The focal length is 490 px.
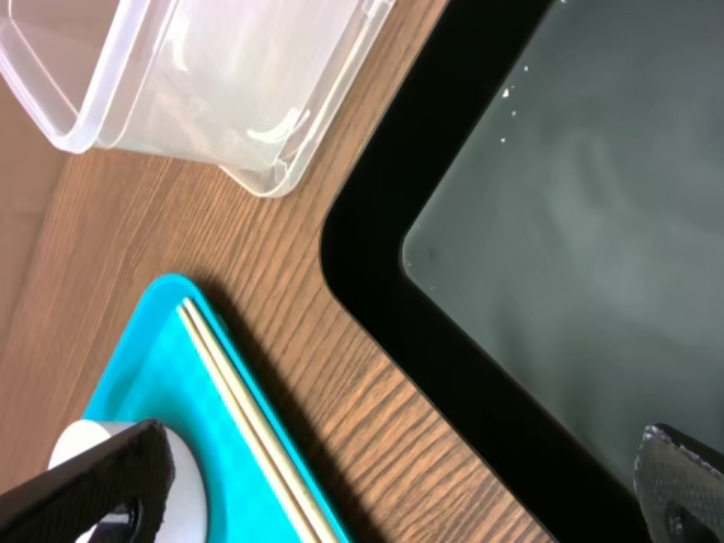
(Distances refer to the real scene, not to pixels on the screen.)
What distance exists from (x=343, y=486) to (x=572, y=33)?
0.218 m

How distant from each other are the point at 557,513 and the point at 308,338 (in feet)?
0.479

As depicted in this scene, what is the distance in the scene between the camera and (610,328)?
162 mm

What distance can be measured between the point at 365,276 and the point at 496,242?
5.4cm

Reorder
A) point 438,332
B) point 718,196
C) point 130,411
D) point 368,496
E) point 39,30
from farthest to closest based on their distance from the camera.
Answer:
point 130,411 > point 39,30 > point 368,496 > point 438,332 > point 718,196

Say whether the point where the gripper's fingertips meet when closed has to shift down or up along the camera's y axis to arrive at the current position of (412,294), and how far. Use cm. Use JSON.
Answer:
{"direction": "up", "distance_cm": 2.5}

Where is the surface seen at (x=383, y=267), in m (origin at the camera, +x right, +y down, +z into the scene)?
(0.010, -0.002, 0.211)

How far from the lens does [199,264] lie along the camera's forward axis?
0.320m

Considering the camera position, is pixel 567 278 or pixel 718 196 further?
pixel 567 278

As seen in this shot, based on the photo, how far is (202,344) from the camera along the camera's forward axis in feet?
0.975

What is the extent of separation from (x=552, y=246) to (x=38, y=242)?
1.647 ft

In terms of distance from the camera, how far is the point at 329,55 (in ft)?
0.797

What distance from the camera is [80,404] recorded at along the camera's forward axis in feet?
1.376

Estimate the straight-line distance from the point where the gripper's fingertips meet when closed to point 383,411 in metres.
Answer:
0.131

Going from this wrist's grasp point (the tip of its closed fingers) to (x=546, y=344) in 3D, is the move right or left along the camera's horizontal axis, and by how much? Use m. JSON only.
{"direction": "right", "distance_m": 0.061}

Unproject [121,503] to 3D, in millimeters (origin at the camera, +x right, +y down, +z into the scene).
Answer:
(-39, 38, 83)

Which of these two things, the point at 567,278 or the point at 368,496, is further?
the point at 368,496

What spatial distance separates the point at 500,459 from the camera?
153 millimetres

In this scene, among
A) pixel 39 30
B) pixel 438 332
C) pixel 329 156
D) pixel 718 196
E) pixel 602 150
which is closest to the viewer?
pixel 718 196

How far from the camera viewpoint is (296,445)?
25.0 cm

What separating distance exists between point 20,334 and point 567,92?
0.552 metres

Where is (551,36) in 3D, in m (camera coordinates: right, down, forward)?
(0.072, -0.089, 0.179)

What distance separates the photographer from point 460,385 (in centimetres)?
17.4

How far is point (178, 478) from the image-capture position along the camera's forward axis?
0.284 metres

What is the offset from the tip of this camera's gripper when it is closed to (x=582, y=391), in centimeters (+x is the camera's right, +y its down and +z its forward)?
(7.0, 0.8, 7.2)

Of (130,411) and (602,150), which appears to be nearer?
(602,150)

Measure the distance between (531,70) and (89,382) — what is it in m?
0.401
